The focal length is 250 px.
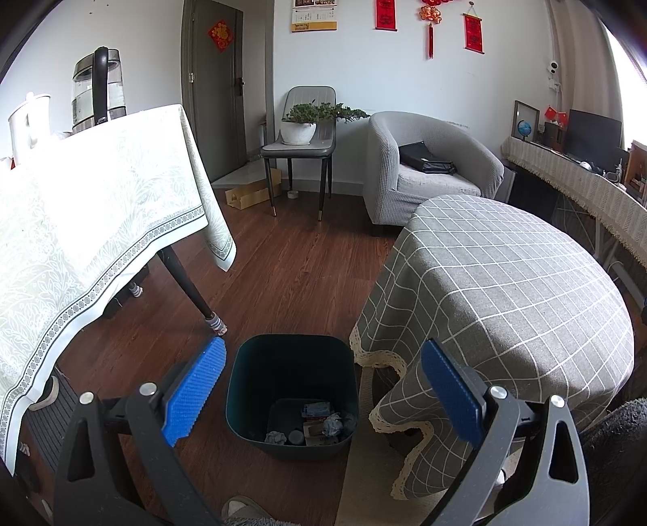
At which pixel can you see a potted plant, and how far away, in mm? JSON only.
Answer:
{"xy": [299, 126], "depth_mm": 1263}

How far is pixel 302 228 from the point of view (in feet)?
4.595

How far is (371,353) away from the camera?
37.0 cm

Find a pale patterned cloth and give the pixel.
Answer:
(89, 227)

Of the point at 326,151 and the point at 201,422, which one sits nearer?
the point at 201,422

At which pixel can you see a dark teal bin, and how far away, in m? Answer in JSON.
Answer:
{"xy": [251, 389], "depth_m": 0.482}

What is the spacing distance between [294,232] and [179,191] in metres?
0.952

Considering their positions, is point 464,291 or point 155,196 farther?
point 155,196

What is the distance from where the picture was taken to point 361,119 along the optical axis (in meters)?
1.453

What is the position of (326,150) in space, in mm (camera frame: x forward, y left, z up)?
(1255, -28, 645)

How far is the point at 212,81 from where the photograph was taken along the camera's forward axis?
1723 millimetres

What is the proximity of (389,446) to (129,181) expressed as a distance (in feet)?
2.697

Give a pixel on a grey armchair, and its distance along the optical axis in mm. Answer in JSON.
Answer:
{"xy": [429, 170], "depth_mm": 1174}

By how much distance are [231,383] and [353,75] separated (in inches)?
70.23

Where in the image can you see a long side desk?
(586, 190)

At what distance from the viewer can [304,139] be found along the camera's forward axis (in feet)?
4.438

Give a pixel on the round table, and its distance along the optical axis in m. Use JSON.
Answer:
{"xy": [518, 291], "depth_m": 0.225}

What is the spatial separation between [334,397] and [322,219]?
43.31 inches

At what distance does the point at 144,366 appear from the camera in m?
0.660

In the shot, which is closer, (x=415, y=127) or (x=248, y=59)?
(x=415, y=127)

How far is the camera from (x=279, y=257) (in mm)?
1172

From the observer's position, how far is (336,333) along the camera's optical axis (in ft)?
2.702

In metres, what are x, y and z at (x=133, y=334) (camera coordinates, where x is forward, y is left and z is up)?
(0.762, 0.755, -0.263)
